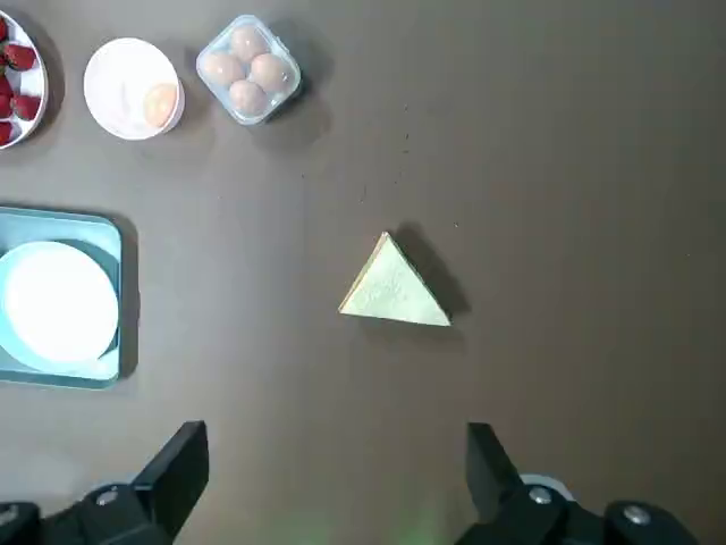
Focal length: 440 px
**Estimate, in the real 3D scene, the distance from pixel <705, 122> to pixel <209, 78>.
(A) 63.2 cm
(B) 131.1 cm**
(A) 63.2 cm

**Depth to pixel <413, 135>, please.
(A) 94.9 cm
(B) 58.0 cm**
(B) 58.0 cm

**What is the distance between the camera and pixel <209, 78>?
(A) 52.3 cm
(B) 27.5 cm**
(A) 52.3 cm

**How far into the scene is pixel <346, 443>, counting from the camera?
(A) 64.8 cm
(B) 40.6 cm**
(A) 64.8 cm

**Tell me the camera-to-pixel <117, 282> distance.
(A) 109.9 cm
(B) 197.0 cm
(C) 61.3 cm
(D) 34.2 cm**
(C) 61.3 cm

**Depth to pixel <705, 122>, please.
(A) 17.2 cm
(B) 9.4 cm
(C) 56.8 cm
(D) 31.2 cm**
(C) 56.8 cm

